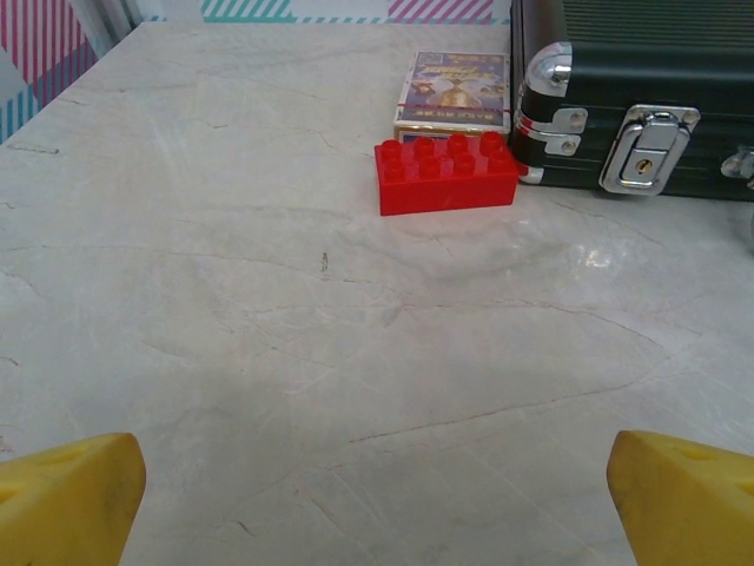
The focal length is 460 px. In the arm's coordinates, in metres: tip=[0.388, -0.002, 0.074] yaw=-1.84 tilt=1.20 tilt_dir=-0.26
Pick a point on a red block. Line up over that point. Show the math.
Red block: pixel (447, 175)
Where the gripper would land: (378, 535)
Error right in the image ≈ 0.034 m
Error up in the image ≈ 0.142 m
Image right, in the arm's axes = (cos(yaw), sin(yaw)) = (cos(-1.84), sin(-1.84)) = (-0.266, -0.964)
Image up, in the arm's axes = (-sin(yaw), cos(yaw)) = (0.964, -0.266)
Move = error right × image right + error up × image up = 0.034 × (-0.266, -0.964) + 0.142 × (0.964, -0.266) = (0.128, -0.071) m
New position = tip + move = (0.388, -0.002) + (0.128, -0.071) = (0.516, -0.073) m
Distance to move = √(0.128² + (-0.071)²) = 0.146 m
Already lined up (within 0.02 m)? 0.146 ≥ 0.02, so no
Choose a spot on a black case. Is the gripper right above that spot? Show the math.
Black case: pixel (660, 94)
Where the gripper would land: (378, 535)
Error right in the image ≈ 0.112 m
Error up in the image ≈ 0.136 m
Image right, in the arm's axes = (cos(yaw), sin(yaw)) = (cos(-1.84), sin(-1.84)) = (-0.266, -0.964)
Image up, in the arm's axes = (-sin(yaw), cos(yaw)) = (0.964, -0.266)
Move = error right × image right + error up × image up = 0.112 × (-0.266, -0.964) + 0.136 × (0.964, -0.266) = (0.101, -0.144) m
New position = tip + move = (0.388, -0.002) + (0.101, -0.144) = (0.489, -0.146) m
Distance to move = √(0.101² + (-0.144)²) = 0.176 m
Lined up (within 0.02 m)? 0.176 ≥ 0.02, so no
